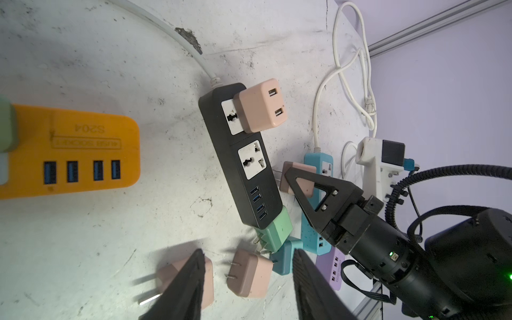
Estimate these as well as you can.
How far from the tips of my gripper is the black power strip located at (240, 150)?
120 mm
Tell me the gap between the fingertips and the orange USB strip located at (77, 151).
124 mm
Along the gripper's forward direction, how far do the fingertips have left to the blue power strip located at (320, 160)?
210 mm
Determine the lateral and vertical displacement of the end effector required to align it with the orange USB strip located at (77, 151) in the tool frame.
110 mm to the left; 40 mm up
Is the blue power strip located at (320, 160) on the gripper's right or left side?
right
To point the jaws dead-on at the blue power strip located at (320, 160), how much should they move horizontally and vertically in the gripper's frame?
121 mm to the right; 55 mm down
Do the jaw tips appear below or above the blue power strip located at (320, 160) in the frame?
below
